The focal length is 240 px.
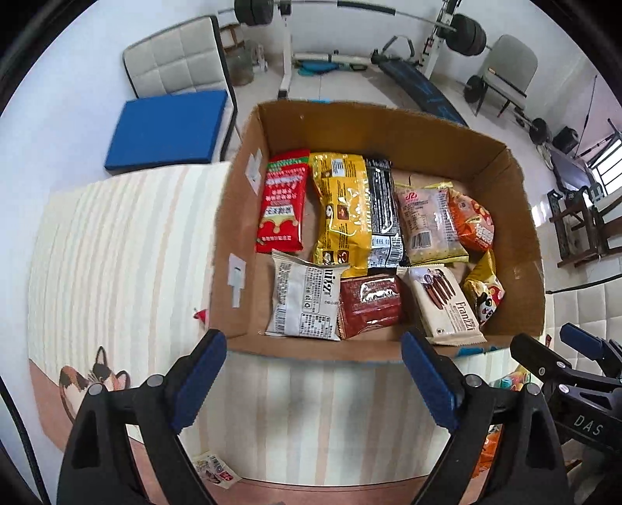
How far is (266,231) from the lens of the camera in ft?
0.900

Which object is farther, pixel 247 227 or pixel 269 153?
pixel 269 153

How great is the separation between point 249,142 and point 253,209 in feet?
0.251

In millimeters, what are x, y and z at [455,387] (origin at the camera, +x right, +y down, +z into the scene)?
(49, 42, 62)

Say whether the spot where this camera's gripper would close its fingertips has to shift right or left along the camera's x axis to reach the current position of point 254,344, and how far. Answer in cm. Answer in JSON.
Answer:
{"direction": "left", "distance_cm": 5.1}

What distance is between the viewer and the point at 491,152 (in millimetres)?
229

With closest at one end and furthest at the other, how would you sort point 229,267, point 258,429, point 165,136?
point 229,267 < point 258,429 < point 165,136

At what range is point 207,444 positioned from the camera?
227 millimetres

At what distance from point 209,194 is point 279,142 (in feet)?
0.412

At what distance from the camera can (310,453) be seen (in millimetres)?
229

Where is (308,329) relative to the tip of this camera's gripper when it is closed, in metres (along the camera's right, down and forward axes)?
(-0.003, 0.034, 0.107)

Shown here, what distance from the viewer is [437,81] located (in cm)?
137.7

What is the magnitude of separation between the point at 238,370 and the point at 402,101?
1777mm

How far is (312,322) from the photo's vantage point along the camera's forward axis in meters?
0.237

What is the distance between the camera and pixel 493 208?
257mm

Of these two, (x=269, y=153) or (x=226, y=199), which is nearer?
(x=226, y=199)

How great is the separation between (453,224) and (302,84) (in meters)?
1.643

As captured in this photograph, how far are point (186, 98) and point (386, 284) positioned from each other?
846 mm

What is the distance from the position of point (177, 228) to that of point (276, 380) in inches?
9.61

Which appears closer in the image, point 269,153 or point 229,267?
point 229,267

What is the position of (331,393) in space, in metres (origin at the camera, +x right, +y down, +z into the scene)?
(0.022, 0.153, 0.250)

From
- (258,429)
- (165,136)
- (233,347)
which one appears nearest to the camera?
(233,347)

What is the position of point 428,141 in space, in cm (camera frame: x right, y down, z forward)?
(14.6, -15.2, 24.5)

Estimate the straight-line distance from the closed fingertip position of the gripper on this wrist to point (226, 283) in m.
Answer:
0.103

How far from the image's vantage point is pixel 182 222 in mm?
302

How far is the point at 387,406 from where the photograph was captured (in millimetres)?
245

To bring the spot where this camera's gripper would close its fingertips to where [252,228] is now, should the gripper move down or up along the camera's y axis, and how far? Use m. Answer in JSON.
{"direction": "up", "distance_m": 0.074}
